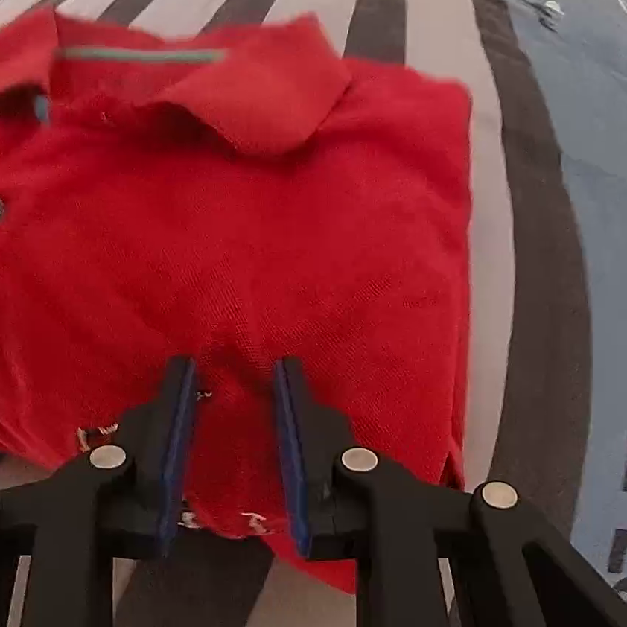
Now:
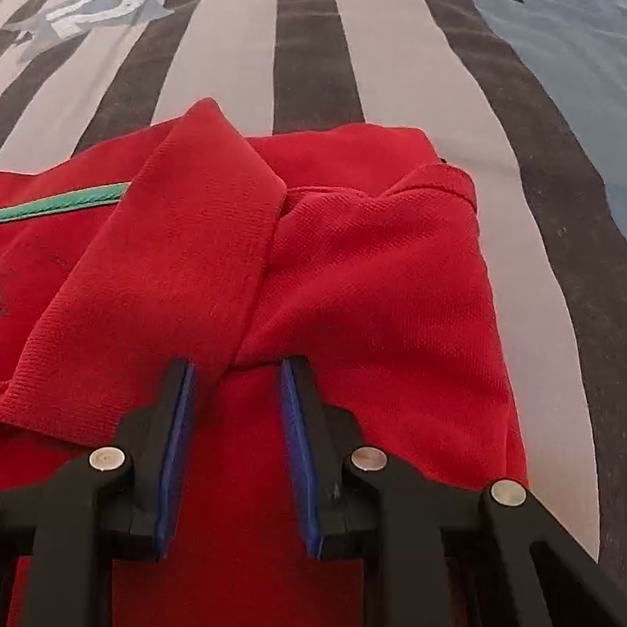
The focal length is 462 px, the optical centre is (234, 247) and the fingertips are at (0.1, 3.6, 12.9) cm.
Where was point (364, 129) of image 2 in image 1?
[405, 70]
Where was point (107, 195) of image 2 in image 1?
[226, 55]
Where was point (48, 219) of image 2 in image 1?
[178, 63]
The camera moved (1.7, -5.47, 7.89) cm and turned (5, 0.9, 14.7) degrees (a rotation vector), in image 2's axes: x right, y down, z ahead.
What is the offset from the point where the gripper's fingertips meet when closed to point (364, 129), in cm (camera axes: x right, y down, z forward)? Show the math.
Same point in image 1: (405, 70)
Lens distortion: too large to triangulate
Depth by eye ≈ 16.8 cm
Right of the camera ≈ 5.0 cm
Down from the camera ≈ -4.5 cm
Offset = (right, down, depth) - fingertips = (5.0, -4.5, 16.8) - (0.1, 3.6, 12.9) = (4.9, -8.1, 3.9) cm
Would closing now pinch that exact spot? no
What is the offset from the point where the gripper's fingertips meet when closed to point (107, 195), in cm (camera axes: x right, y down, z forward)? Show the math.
Same point in image 1: (226, 55)
Lens distortion: too large to triangulate
Depth by eye ≈ 16.0 cm
Right of the camera = (x - centre x) × depth / focal length = (107 - 234) × 16.0 / 462 = -4.4 cm
Down from the camera = (y - centre y) × depth / focal length = (195 - 247) × 16.0 / 462 = -1.8 cm
Offset = (right, down, depth) - fingertips = (-4.4, -1.8, 16.0) - (0.1, 3.6, 12.9) = (-4.5, -5.4, 3.1) cm
Would closing now pinch that exact spot? no
